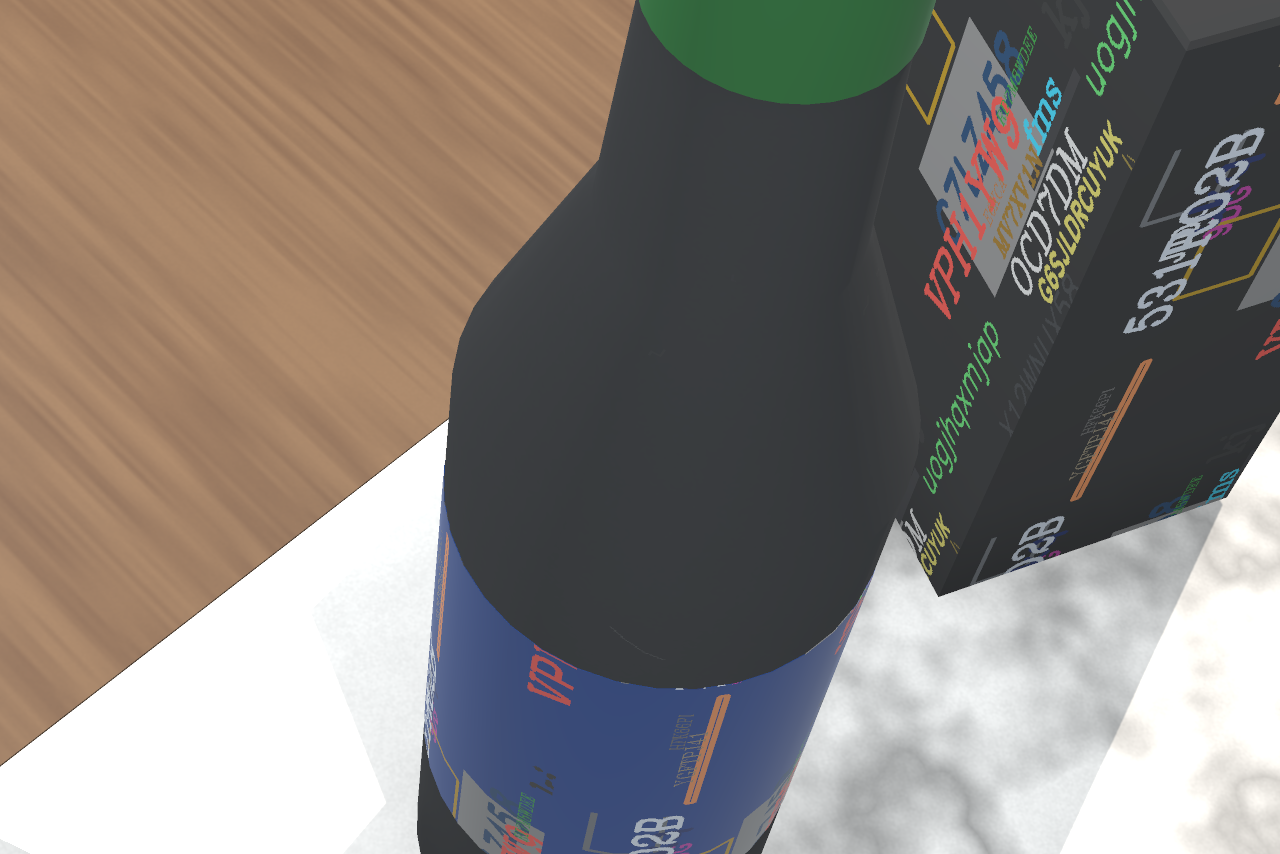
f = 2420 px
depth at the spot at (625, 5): 0.524 m
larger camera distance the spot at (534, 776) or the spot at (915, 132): the spot at (915, 132)
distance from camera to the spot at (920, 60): 0.396 m
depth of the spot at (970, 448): 0.421 m
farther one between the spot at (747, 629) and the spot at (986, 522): the spot at (986, 522)
